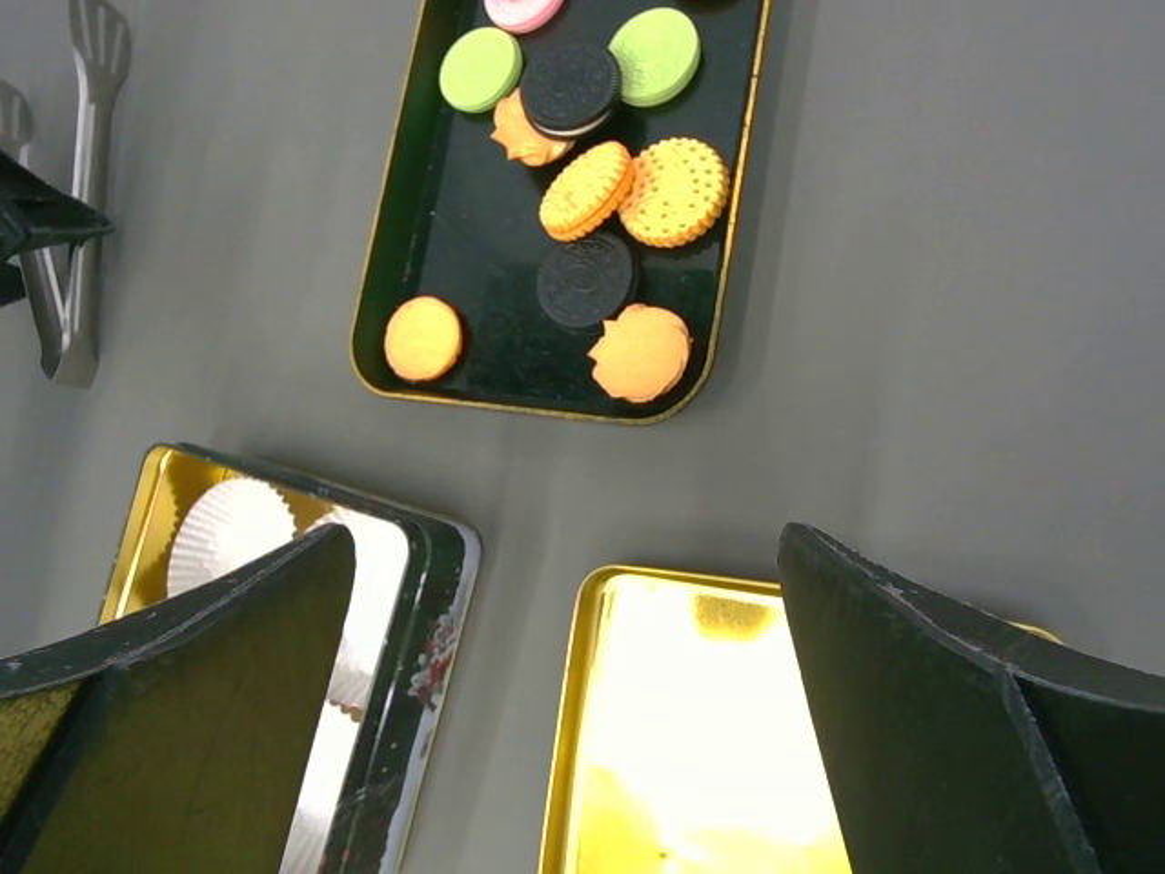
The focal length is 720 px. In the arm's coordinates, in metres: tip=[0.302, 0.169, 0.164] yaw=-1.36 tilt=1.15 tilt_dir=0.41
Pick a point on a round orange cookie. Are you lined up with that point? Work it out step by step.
Round orange cookie: at (423, 337)
Spot straight below the gripper: (716, 573)
Error right in the image ≈ -0.136 m
Error up in the image ≈ 0.113 m
Image right, in the arm's axes = (cos(yaw), sin(yaw)) = (cos(-1.36), sin(-1.36)) = (0.209, -0.978)
Image up, in the arm's axes = (-sin(yaw), cos(yaw)) = (0.978, 0.209)
Move = error right × image right + error up × image up = -0.136 × (0.209, -0.978) + 0.113 × (0.978, 0.209) = (0.082, 0.157) m
Target = tip + move = (0.302, 0.169) + (0.082, 0.157) = (0.384, 0.326) m
Length of the move = √(0.082² + 0.157²) = 0.177 m
Lined up (within 0.02 m)? 0.177 ≥ 0.02, so no
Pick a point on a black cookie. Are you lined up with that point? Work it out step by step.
Black cookie: at (588, 277)
Spot straight below the gripper: (716, 573)
Error right in the image ≈ -0.048 m
Error up in the image ≈ 0.126 m
Image right, in the arm's axes = (cos(yaw), sin(yaw)) = (cos(-1.36), sin(-1.36)) = (0.209, -0.978)
Image up, in the arm's axes = (-sin(yaw), cos(yaw)) = (0.978, 0.209)
Move = error right × image right + error up × image up = -0.048 × (0.209, -0.978) + 0.126 × (0.978, 0.209) = (0.113, 0.073) m
Target = tip + move = (0.302, 0.169) + (0.113, 0.073) = (0.415, 0.242) m
Length of the move = √(0.113² + 0.073²) = 0.135 m
Lined up (within 0.02 m)? 0.135 ≥ 0.02, so no
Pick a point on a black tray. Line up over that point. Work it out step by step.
Black tray: at (459, 235)
Spot straight below the gripper: (716, 573)
Error right in the image ≈ -0.122 m
Error up in the image ≈ 0.168 m
Image right, in the arm's axes = (cos(yaw), sin(yaw)) = (cos(-1.36), sin(-1.36)) = (0.209, -0.978)
Image up, in the arm's axes = (-sin(yaw), cos(yaw)) = (0.978, 0.209)
Move = error right × image right + error up × image up = -0.122 × (0.209, -0.978) + 0.168 × (0.978, 0.209) = (0.139, 0.154) m
Target = tip + move = (0.302, 0.169) + (0.139, 0.154) = (0.441, 0.323) m
Length of the move = √(0.139² + 0.154²) = 0.207 m
Lined up before the move (within 0.02 m)? 0.207 ≥ 0.02, so no
